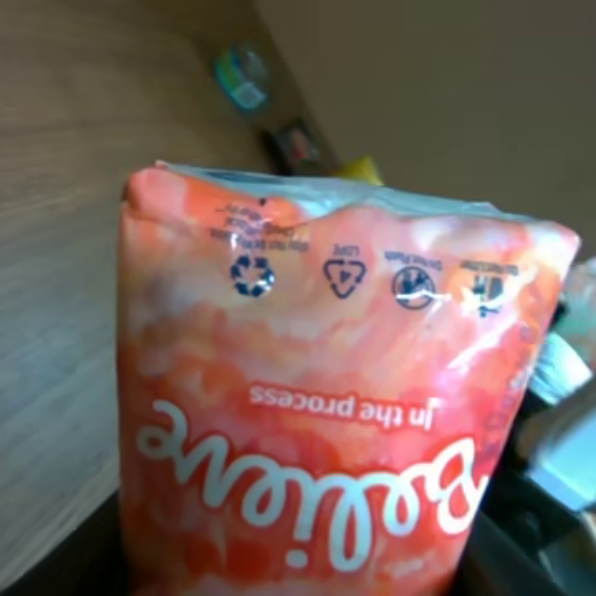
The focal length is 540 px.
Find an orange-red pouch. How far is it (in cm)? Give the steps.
Location: (336, 381)
Edge pixels: (118, 376), (508, 427)
Span in the image = √((508 − 118)² + (427 − 376)²) = 393 px
True span ≈ 5.2 cm
Distance from the camera = focal length × true span / span in the image = 540 × 5.2 / 393 = 7.1 cm
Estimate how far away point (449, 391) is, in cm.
6.7
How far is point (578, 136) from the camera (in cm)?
77.3
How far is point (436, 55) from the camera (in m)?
0.787
